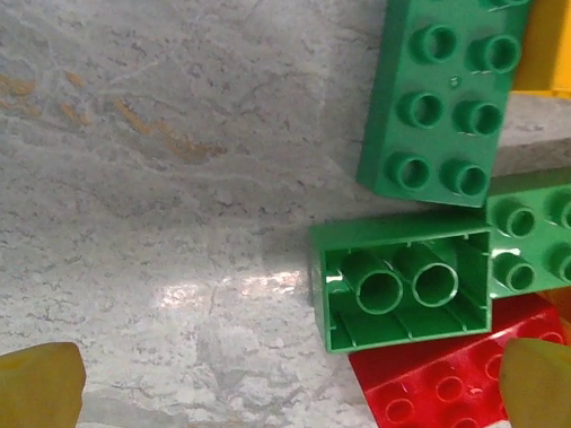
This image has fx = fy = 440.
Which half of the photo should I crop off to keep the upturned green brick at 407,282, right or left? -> Left
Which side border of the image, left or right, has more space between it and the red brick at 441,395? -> Left
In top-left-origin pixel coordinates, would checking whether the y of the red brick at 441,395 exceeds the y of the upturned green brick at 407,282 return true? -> Yes
